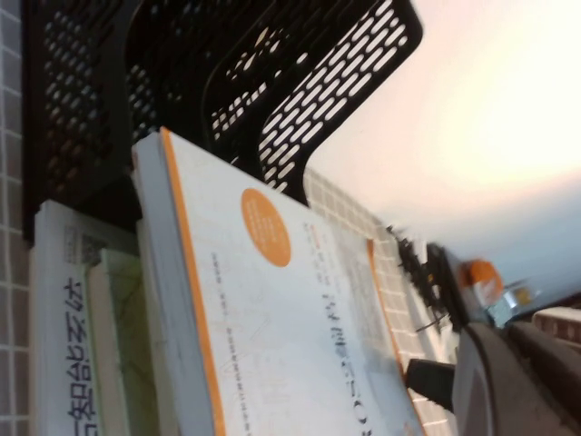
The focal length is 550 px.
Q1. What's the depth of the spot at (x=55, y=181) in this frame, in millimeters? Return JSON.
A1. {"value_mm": 357}

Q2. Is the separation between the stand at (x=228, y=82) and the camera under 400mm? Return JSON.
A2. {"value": false}

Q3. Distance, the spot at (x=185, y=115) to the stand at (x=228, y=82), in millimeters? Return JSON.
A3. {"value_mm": 96}

